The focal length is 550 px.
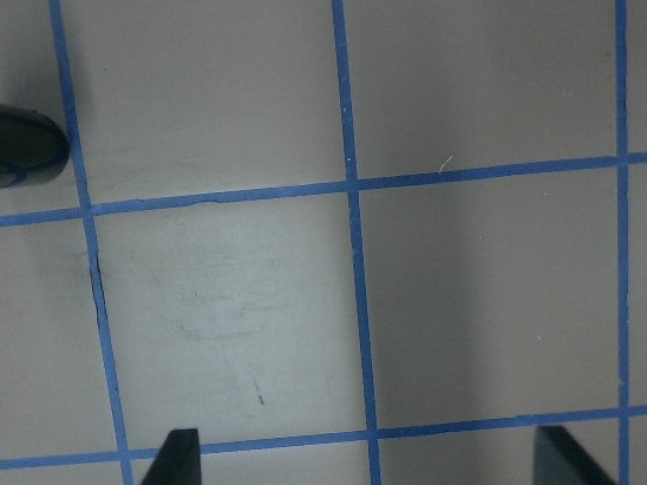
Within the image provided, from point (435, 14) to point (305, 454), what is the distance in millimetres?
416

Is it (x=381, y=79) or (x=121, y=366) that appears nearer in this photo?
(x=381, y=79)

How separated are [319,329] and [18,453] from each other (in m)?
0.314

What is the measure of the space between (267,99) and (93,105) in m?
0.151

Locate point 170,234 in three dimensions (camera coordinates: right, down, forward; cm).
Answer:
(-13.7, -0.7, 49.1)

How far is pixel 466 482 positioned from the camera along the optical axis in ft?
1.731

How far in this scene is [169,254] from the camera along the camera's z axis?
49.4 centimetres

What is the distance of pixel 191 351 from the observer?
0.507 m

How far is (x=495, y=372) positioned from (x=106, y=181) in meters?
0.395

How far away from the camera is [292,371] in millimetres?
511

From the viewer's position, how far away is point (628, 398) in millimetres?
516

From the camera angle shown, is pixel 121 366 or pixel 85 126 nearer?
pixel 85 126

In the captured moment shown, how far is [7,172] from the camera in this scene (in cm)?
40.3

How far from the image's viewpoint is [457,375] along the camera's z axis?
0.512 m

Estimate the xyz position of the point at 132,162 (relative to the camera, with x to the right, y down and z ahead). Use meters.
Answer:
(-0.168, -0.071, 0.482)

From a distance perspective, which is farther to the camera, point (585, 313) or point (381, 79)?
point (585, 313)

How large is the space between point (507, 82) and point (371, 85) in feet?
0.384

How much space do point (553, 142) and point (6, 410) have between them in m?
0.560

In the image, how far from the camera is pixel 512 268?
1.633 ft

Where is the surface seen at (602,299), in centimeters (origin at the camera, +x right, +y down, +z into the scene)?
(25.6, 5.2, 50.2)

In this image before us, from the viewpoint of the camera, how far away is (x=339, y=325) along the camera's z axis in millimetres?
504
